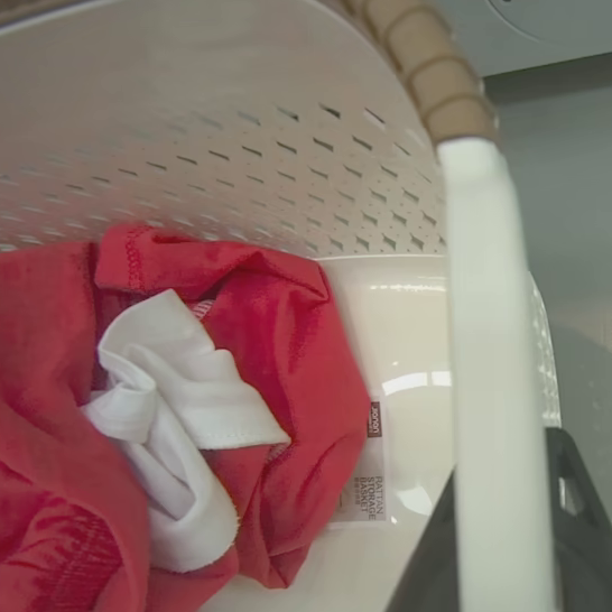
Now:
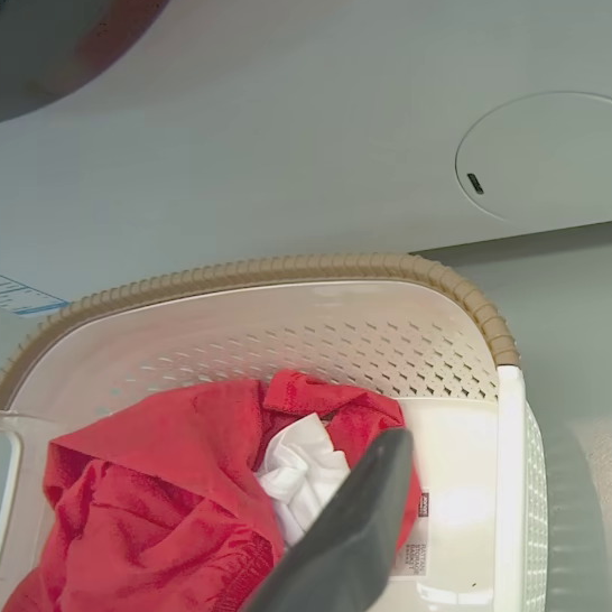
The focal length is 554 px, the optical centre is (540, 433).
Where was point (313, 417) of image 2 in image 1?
[167, 298]
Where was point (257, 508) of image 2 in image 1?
[78, 460]
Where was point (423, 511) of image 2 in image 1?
[373, 429]
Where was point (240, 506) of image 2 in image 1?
[39, 461]
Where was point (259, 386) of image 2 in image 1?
[89, 250]
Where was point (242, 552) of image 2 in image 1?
[62, 535]
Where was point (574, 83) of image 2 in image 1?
out of view
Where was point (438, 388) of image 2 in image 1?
[375, 238]
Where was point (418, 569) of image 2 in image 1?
[375, 512]
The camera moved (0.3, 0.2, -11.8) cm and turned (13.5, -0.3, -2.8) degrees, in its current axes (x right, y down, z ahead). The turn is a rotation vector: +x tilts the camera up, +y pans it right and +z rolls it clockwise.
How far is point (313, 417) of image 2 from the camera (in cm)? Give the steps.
Same point in image 1: (167, 298)
Lens distortion: too large to triangulate
Depth ≈ 30.6 cm
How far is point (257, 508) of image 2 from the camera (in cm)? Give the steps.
Same point in image 1: (78, 460)
Lens distortion: too large to triangulate
Depth ≈ 27.0 cm
